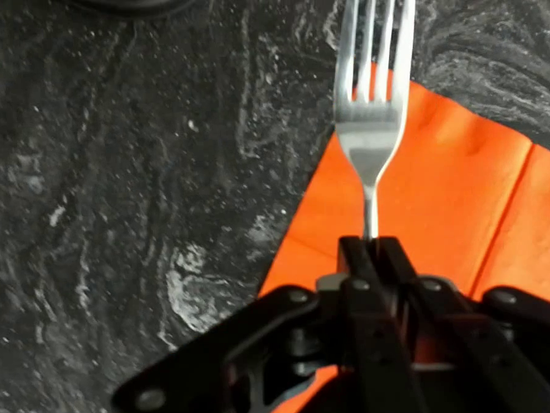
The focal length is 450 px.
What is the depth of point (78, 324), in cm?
27.1
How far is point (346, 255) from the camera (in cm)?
15.1
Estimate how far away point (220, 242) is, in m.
0.279
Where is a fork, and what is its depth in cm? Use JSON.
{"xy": [370, 120], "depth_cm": 17.3}
